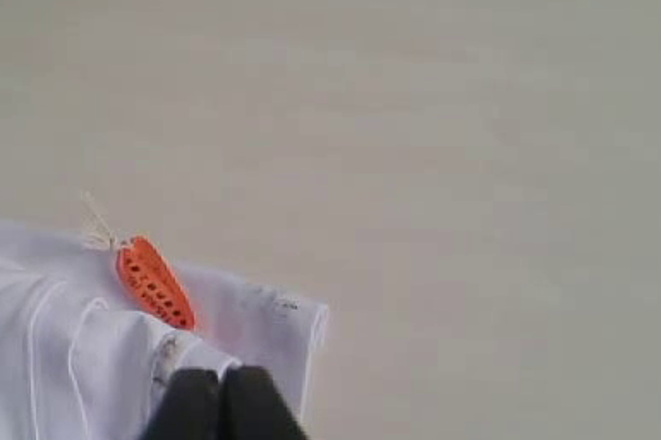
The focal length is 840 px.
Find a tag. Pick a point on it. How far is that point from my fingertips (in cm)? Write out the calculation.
Where the fingertips would meet: at (226, 434), depth ≈ 12.0 cm
Tag: at (153, 286), depth ≈ 33.9 cm
Forward = object depth - fingertip depth = 33.9 - 12.0 = 21.9 cm
Right of the fingertips ≈ -2.6 cm
Down from the fingertips ≈ 0.2 cm
Distance = sqrt(forward^2 + right^2 + down^2) = sqrt(21.9^2 + (-2.6)^2 + 0.2^2) = 22.1 cm
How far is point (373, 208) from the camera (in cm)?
37.5
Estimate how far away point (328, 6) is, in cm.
47.5
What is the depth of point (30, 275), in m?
0.34
